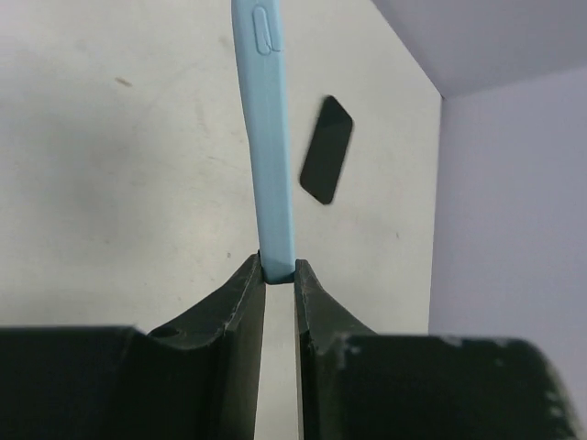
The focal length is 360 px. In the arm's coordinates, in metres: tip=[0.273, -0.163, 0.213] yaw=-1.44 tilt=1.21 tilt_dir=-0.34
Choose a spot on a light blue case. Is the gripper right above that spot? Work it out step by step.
Light blue case: pixel (258, 31)
Where the gripper would land: (91, 261)
Offset right in the picture ≈ -0.047 m (measured in the arm's xy plane; from this camera angle, the point appears right of the landing spot)
Offset up in the picture ≈ 0.065 m
Picture right, in the arm's axes = (cos(yaw), sin(yaw)) = (cos(-1.44), sin(-1.44)) = (0.130, -0.991)
Picture up, in the arm's axes = (-sin(yaw), cos(yaw)) = (0.991, 0.130)
Move = offset right * picture right + offset up * picture up = -0.047 * (0.130, -0.991) + 0.065 * (0.991, 0.130) = (0.058, 0.055) m
Goal = tip + move = (0.273, -0.163) + (0.058, 0.055) = (0.331, -0.108) m
Length of the move = sqrt(0.058^2 + 0.055^2) = 0.080 m
Lined up (within 0.02 m)? 0.080 >= 0.02, so no
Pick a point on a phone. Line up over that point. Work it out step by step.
Phone: pixel (333, 130)
Where the gripper would land: (91, 261)
Offset right in the picture ≈ 0.303 m
Offset up in the picture ≈ 0.188 m
Picture right, in the arm's axes = (cos(yaw), sin(yaw)) = (cos(-1.44), sin(-1.44)) = (0.130, -0.991)
Picture up, in the arm's axes = (-sin(yaw), cos(yaw)) = (0.991, 0.130)
Move = offset right * picture right + offset up * picture up = 0.303 * (0.130, -0.991) + 0.188 * (0.991, 0.130) = (0.226, -0.276) m
Goal = tip + move = (0.273, -0.163) + (0.226, -0.276) = (0.499, -0.439) m
Length of the move = sqrt(0.226^2 + (-0.276)^2) = 0.357 m
Lined up before the move (within 0.02 m)? 0.357 >= 0.02, so no
